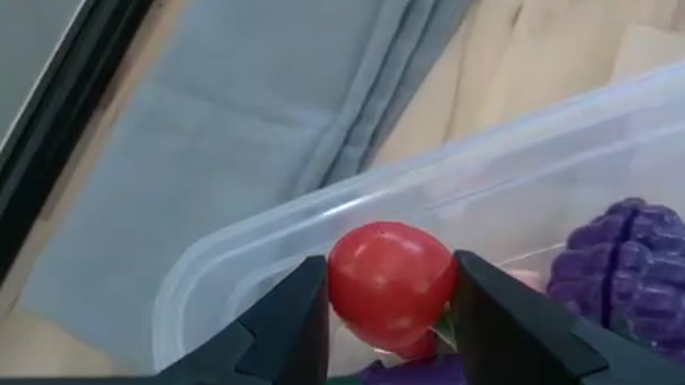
> Does the spot at (638, 358) appear closer to the camera than the small red fruit seen at (387, 283) in this picture?
Options: No | Yes
Yes
> Checking: how far is the purple berry seen at (644, 265) from my camera right now?
Options: 37 millimeters | 73 millimeters | 145 millimeters
145 millimeters
> Compute the depth of the spot at (507, 169) in camera coordinates.
Options: 134 millimeters | 61 millimeters
134 millimeters
> Any idea how far the purple berry seen at (644, 265) is from the spot at (155, 84)?
Options: 82 millimeters | 133 millimeters | 215 millimeters | 51 millimeters
215 millimeters
> Find the distance between the spot at (420, 112) and the camera.
Options: 60 millimeters | 224 millimeters | 31 millimeters | 116 millimeters
224 millimeters
> Is the spot at (554, 60) at less than 93 millimeters from the camera?
Options: Yes | No
No
